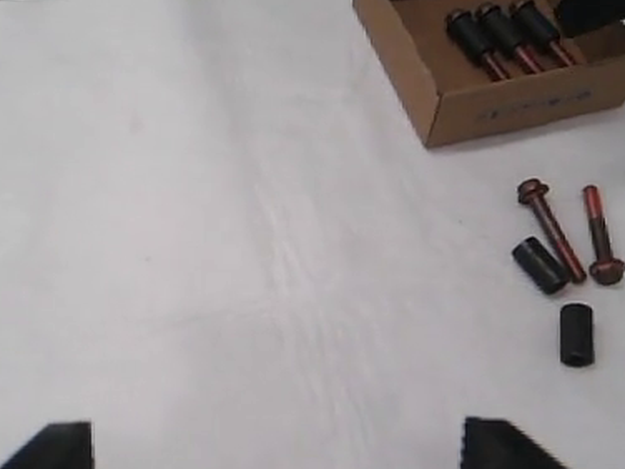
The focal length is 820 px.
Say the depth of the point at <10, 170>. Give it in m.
0.519
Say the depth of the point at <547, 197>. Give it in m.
0.537
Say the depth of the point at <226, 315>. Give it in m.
0.473
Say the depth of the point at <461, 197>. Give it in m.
0.532
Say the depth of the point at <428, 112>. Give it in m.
0.529
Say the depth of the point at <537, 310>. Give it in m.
0.490
